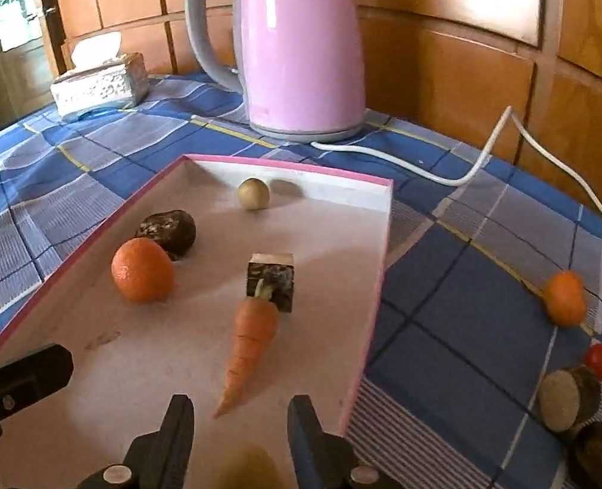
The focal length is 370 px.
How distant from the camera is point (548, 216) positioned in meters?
0.33

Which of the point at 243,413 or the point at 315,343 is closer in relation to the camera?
the point at 243,413

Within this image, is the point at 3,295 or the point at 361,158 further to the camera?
the point at 361,158

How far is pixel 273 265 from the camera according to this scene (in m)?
0.19

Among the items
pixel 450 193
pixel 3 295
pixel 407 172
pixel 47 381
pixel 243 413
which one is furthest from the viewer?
pixel 407 172

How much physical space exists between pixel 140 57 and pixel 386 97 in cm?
48.1

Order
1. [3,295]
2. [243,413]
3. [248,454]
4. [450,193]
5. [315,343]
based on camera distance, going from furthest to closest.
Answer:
[450,193] > [3,295] > [315,343] > [243,413] > [248,454]

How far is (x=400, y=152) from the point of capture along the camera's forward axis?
1.313 ft

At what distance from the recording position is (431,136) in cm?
44.2

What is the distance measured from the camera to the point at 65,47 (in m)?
1.15

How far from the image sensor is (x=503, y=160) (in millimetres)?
434

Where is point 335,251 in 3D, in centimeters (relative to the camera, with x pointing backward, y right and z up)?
(-25.3, 2.4, -0.5)

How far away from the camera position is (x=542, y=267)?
0.27m

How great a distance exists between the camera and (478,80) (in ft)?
1.34

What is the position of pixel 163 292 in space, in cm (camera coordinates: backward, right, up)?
(-20.3, -8.1, -2.7)

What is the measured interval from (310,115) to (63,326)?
1.046 feet

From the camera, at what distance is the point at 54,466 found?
0.12 meters

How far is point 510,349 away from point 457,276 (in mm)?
66

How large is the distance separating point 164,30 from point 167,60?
0.09 metres

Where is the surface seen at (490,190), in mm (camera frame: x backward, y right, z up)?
(-352, 203, 64)

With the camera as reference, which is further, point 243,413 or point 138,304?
point 138,304

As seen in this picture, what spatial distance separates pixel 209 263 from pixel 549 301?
24.7 cm

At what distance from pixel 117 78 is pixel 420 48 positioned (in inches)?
20.32
